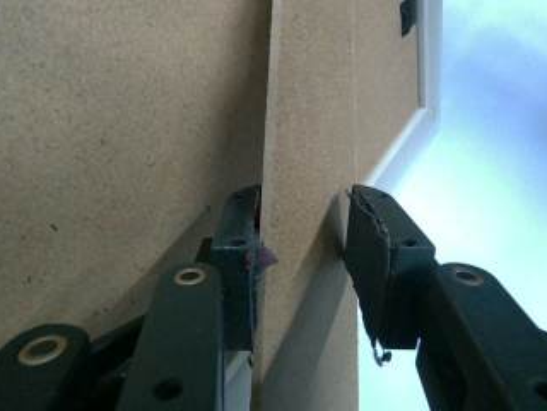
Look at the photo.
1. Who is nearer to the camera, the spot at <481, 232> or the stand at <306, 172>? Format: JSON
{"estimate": "stand at <306, 172>"}
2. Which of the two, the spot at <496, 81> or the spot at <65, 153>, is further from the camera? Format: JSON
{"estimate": "spot at <496, 81>"}
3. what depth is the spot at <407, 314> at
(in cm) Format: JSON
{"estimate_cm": 7.7}
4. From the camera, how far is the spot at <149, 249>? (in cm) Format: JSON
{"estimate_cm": 13.0}
